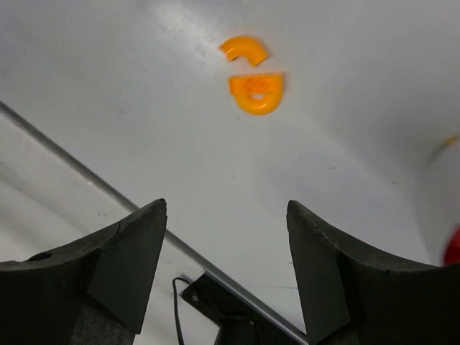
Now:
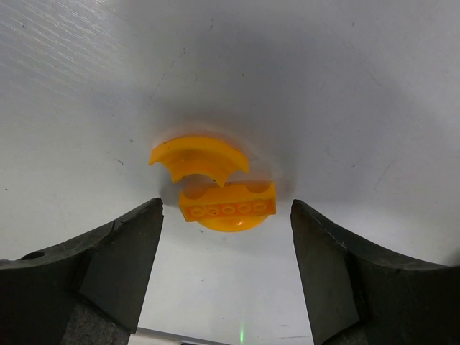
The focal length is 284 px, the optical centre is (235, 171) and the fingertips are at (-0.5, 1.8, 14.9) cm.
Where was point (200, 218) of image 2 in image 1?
[236, 93]
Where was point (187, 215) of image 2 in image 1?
[229, 88]
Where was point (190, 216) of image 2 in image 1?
[231, 90]
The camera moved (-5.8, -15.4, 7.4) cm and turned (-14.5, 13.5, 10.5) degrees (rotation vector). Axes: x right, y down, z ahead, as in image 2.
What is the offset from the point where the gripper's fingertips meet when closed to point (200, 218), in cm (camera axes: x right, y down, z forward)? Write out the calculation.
In image 1: (236, 93)
Lens distortion: small
With the camera's turn undone = (236, 93) rotated by (14.5, -13.5, -10.5) degrees = (140, 12)
Parallax in y = 12 - 218 = -206 px
Pixels from centre = 12 - 171 = -159 px
Depth = (focal length * move down - pixels from centre * move ahead) / parallax = (284 * (-15.4) - (-159) * 7.4) / (-206) = (-4373.6 - (-1176.6)) / (-206) = -3197 / (-206) = 15.5 cm
Right of the camera = (x - centre x) * depth / focal length = (200 - 235) * 15.5 / 284 = -1.9 cm
Down from the camera = (y - centre y) * depth / focal length = (218 - 171) * 15.5 / 284 = 2.6 cm
From the fingertips = (right, down, depth) - fingertips = (-1.9, 2.6, 15.5) - (-0.5, 1.8, 14.9) = (-1.4, 0.8, 0.6) cm
Is that point where the fingertips would close? yes
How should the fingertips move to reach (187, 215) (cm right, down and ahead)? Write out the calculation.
In image 1: (229, 88)
Lens distortion: small
With the camera's turn undone = (229, 88) rotated by (14.5, -13.5, -10.5) degrees = (130, 6)
Parallax in y = 6 - 215 = -209 px
Pixels from centre = 6 - 171 = -165 px
Depth = (focal length * move down - pixels from centre * move ahead) / parallax = (284 * (-15.4) - (-165) * 7.4) / (-209) = (-4373.6 - (-1221)) / (-209) = -3152.6 / (-209) = 15.1 cm
Right of the camera = (x - centre x) * depth / focal length = (187 - 235) * 15.1 / 284 = -2.6 cm
Down from the camera = (y - centre y) * depth / focal length = (215 - 171) * 15.1 / 284 = 2.3 cm
From the fingertips = (right, down, depth) - fingertips = (-2.6, 2.3, 15.1) - (-0.5, 1.8, 14.9) = (-2.1, 0.5, 0.2) cm
Is that point where the fingertips would close? maybe
